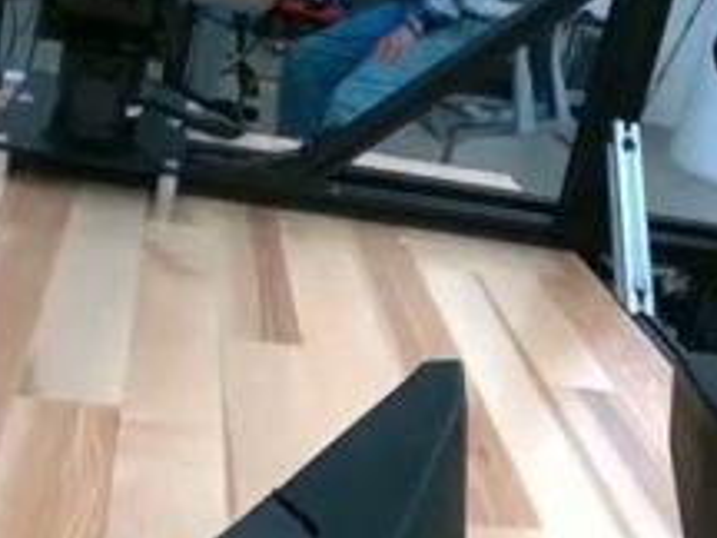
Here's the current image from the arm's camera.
far object point (685,114) vs point (11,380):
point (685,114)
point (151,283) range from camera (cm):
61
depth to point (599,406) (cm):
57
more distant: point (549,14) or point (390,536):
point (549,14)
